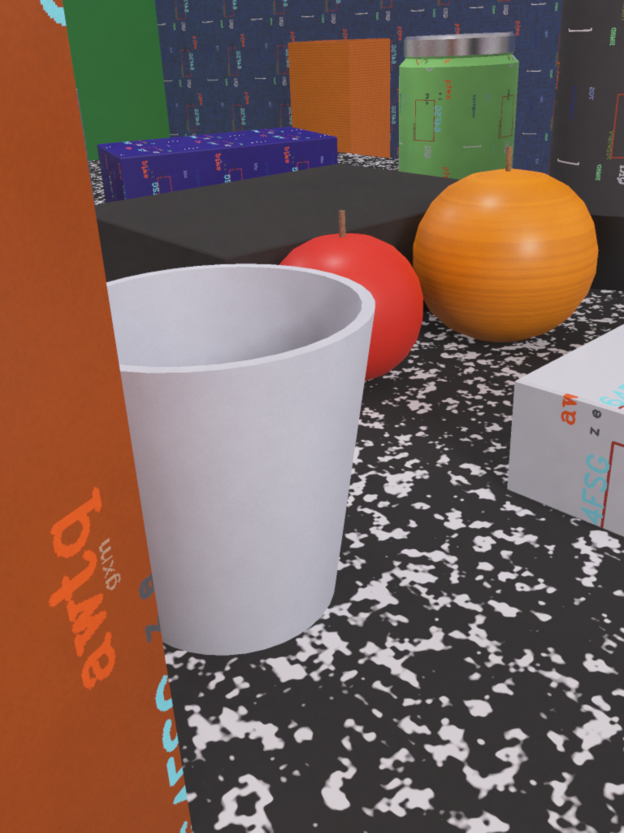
I need to know if the cup located at [242, 442] is closer than 0.28m to the camera. Format: JSON
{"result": true}

depth from camera for the jar located at [457, 103]
Answer in m. Format: JSON
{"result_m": 0.586}

Determine whether the spot at [366, 379] is positioned at a distance of less than 0.2m from the camera. Format: JSON
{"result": false}

